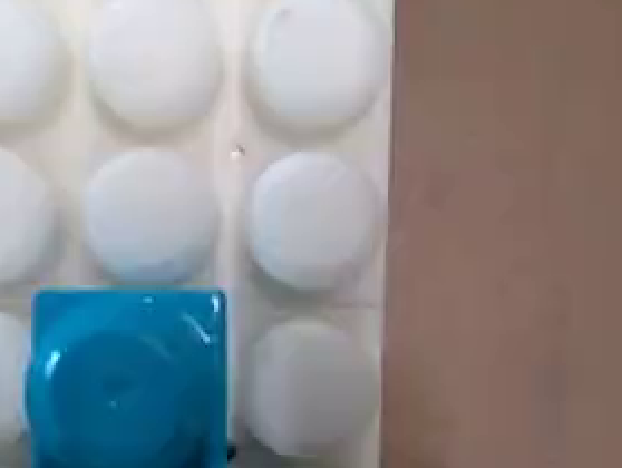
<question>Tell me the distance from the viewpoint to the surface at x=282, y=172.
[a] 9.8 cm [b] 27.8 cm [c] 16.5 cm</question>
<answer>[c]</answer>
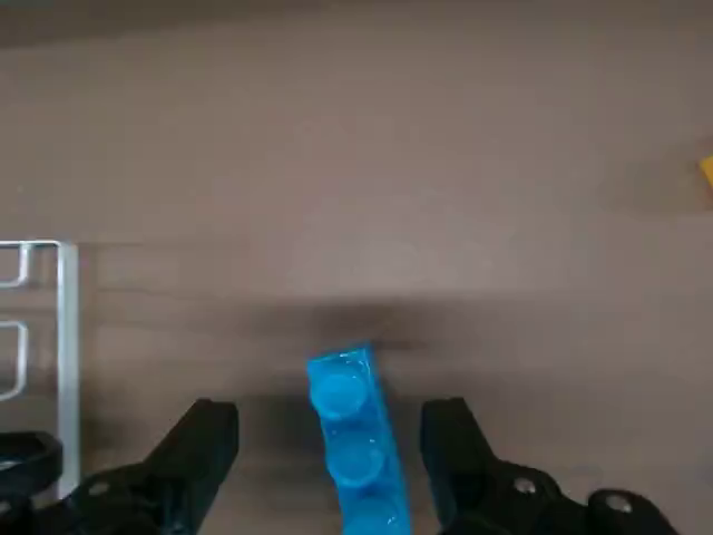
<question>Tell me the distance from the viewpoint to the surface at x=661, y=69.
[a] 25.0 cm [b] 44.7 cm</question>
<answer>[a]</answer>
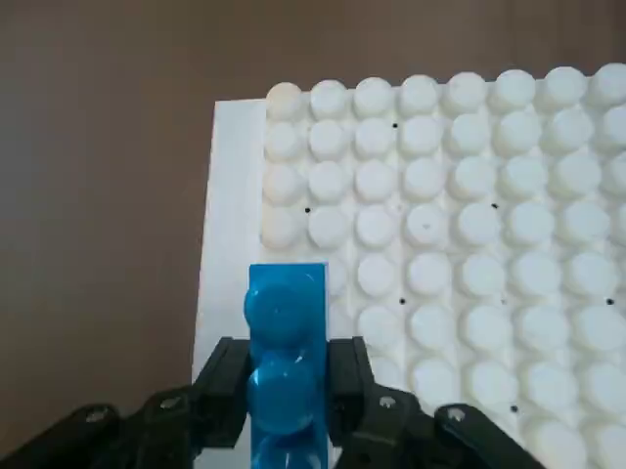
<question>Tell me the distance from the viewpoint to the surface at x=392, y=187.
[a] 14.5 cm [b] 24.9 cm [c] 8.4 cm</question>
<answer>[b]</answer>
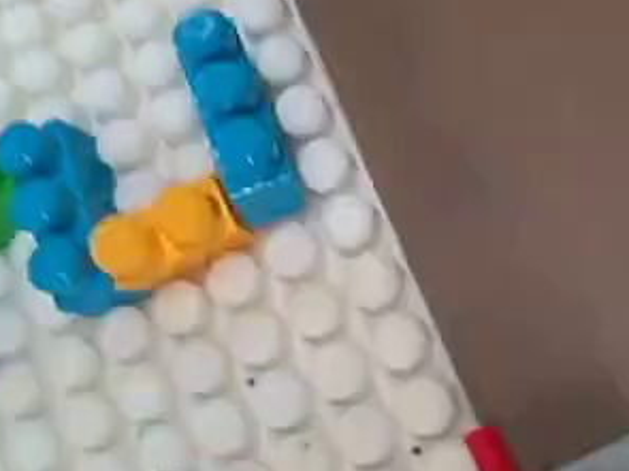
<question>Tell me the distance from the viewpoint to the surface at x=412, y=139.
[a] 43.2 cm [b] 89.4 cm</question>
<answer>[a]</answer>
